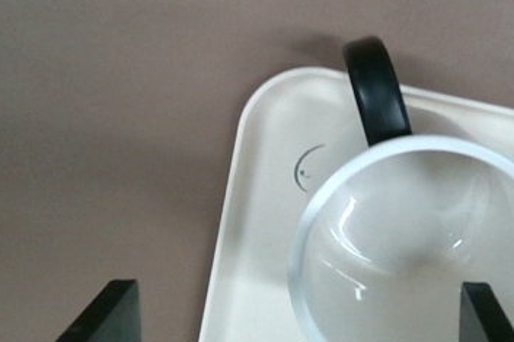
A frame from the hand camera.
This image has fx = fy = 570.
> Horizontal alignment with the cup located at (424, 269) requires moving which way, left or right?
For the cup located at (424, 269), it's right.
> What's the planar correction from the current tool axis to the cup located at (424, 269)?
You'd move 0.054 meters right and 0.031 meters down.
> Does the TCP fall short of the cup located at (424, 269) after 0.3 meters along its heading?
No.
